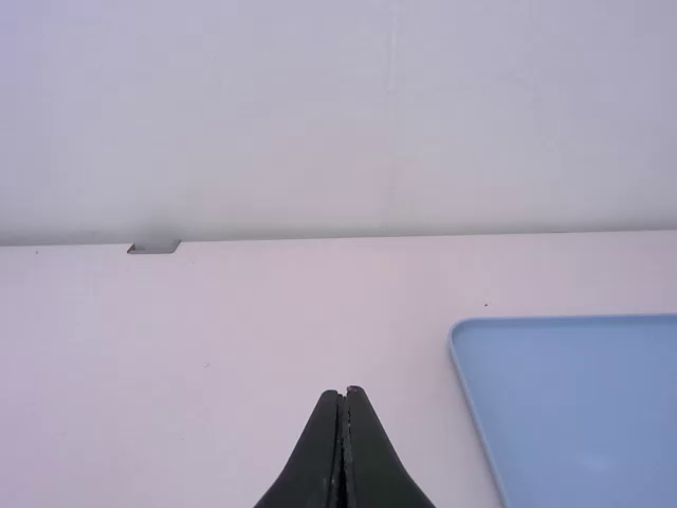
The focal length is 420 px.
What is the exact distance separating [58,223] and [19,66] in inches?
8.08

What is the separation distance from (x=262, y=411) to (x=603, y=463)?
24.8cm

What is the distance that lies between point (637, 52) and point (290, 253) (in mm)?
481

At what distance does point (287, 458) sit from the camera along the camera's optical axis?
0.295 metres

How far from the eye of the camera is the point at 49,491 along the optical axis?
276 millimetres

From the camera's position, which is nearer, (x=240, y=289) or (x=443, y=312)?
(x=443, y=312)

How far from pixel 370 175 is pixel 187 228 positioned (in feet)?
0.881

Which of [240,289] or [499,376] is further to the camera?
[240,289]

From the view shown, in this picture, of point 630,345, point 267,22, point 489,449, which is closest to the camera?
point 489,449

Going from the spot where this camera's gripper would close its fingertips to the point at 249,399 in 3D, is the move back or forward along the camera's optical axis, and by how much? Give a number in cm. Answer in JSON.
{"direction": "forward", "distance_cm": 24.6}

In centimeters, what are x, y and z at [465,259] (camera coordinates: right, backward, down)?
(15.9, -52.4, 0.1)

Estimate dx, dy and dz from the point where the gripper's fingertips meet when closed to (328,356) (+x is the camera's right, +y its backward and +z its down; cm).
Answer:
(-1.1, -28.6, 5.4)

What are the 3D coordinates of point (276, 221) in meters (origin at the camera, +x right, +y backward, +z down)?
(-0.089, -0.587, -0.052)

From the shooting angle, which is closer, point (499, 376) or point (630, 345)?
point (499, 376)

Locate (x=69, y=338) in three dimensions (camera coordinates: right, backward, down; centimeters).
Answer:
(-26.8, -40.7, 7.8)

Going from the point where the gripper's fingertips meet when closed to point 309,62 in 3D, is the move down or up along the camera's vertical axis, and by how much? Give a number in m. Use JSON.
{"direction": "up", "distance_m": 0.264}

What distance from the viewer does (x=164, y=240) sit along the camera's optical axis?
1.968 feet

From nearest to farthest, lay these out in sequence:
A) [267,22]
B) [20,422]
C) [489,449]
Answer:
1. [489,449]
2. [20,422]
3. [267,22]

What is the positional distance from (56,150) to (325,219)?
0.360m

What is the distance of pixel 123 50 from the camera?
0.472m

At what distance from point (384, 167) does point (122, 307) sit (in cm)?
35.7

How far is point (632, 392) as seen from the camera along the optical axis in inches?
13.24

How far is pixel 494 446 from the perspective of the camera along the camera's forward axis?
294 mm

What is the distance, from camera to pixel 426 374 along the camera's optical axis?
0.360 metres

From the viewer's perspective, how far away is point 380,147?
0.536 meters

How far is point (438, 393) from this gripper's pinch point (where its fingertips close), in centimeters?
27.1

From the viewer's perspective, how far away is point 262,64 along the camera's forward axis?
483mm
